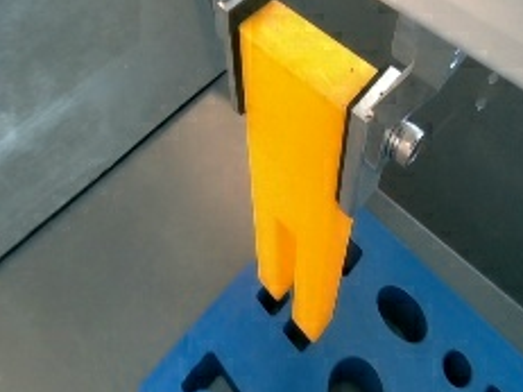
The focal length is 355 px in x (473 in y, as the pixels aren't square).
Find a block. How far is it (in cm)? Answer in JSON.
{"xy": [300, 186], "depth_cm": 14.8}
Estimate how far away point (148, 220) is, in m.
0.40
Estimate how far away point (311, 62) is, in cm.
11.7
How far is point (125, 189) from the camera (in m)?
0.42
